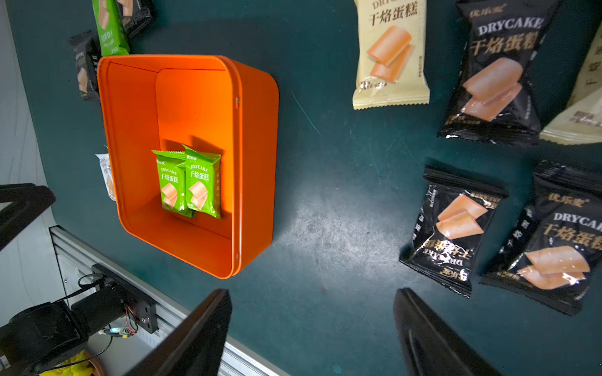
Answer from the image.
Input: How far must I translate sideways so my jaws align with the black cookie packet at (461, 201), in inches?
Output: Roughly 4.2 inches to the right.
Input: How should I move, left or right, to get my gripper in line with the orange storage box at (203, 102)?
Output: Looks like left.
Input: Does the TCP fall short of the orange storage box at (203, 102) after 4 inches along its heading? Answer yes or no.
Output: yes
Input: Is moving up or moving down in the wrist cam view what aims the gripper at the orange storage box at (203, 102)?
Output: Up in the wrist-cam view.
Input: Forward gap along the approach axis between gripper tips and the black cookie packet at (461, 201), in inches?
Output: About 2.7 inches along the axis.
